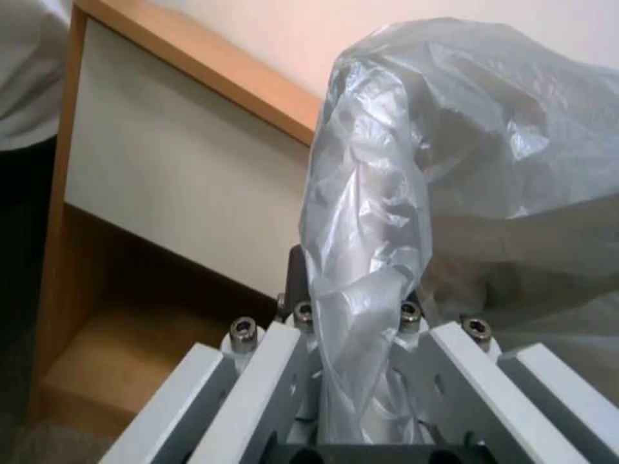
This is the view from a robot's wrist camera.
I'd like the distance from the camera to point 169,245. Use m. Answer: Looks like 0.337 m.
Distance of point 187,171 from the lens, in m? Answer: It's 0.313 m away.
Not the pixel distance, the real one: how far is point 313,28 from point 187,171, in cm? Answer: approx 38.4 cm
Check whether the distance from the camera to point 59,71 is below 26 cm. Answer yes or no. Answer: No
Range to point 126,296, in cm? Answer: I'd estimate 56.0 cm.
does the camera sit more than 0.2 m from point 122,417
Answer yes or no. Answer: Yes
